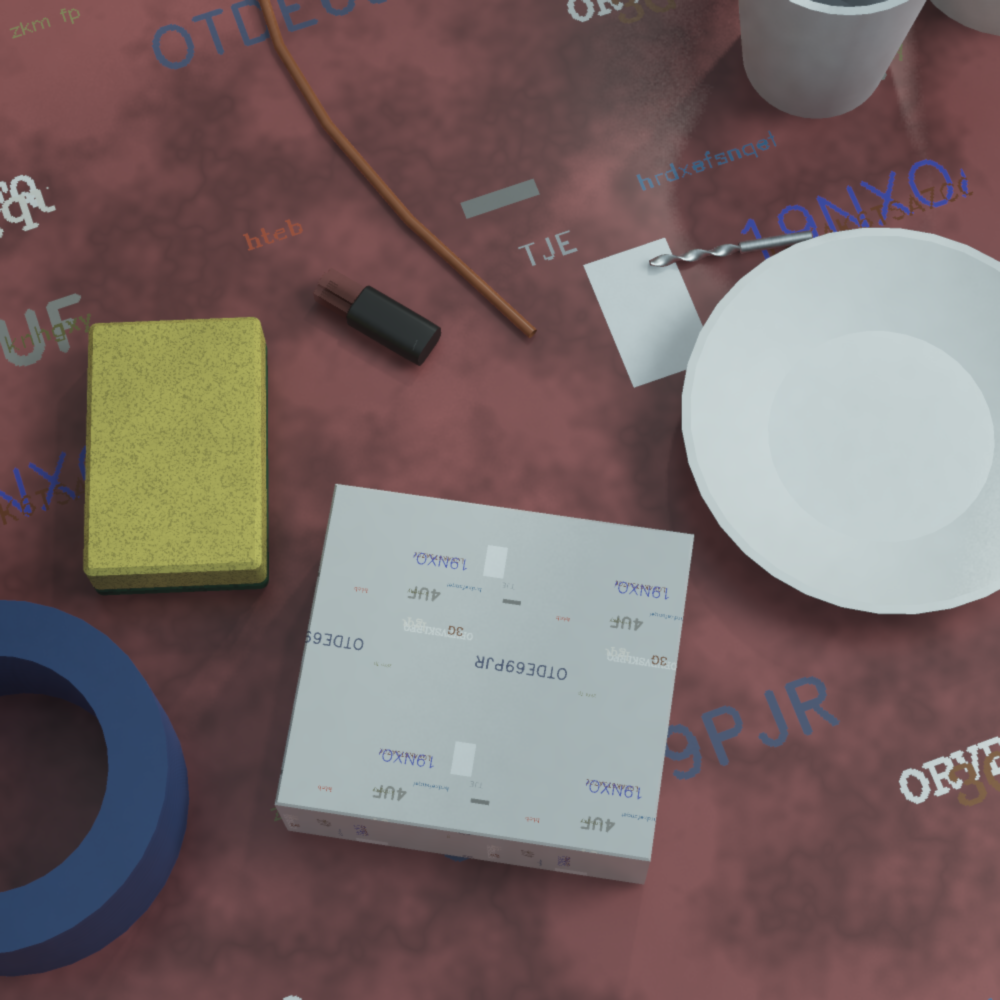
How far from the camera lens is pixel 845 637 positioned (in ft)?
2.583

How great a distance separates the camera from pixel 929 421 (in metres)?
0.808

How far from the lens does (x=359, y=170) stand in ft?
2.773

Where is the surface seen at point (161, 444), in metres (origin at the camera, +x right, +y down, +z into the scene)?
(-0.114, -0.019, 0.786)

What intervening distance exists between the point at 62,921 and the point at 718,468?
0.262 metres

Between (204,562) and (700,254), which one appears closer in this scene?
(204,562)

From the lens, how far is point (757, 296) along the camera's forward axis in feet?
2.650

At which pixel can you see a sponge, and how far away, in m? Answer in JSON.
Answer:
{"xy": [177, 457], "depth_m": 0.785}

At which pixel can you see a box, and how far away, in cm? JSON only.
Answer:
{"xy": [487, 684], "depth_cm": 73.9}

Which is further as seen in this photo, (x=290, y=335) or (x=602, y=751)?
(x=290, y=335)

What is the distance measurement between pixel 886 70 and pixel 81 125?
0.295 meters

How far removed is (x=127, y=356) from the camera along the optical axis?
797 millimetres

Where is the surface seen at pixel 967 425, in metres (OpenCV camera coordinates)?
(0.162, -0.026, 0.807)

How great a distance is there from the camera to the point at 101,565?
77.2 cm

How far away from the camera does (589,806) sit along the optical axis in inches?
28.57

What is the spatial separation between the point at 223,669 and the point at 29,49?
0.252m

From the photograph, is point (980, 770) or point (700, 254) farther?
point (700, 254)

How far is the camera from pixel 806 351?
2.680 feet

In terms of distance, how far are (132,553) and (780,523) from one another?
0.218 m
